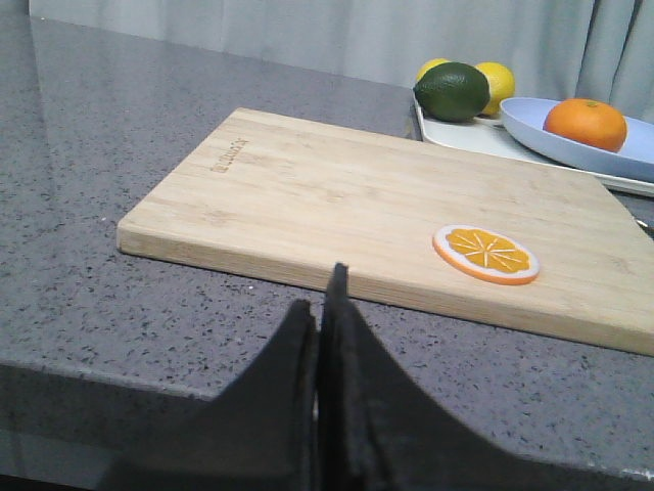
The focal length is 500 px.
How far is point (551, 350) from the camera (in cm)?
24.4
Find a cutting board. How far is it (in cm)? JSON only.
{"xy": [278, 198], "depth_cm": 30.5}
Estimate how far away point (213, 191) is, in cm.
29.9
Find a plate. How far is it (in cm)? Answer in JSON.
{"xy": [623, 163], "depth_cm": 45.9}
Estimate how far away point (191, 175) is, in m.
0.314
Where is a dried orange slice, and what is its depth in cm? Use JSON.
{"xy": [477, 251], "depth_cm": 27.8}
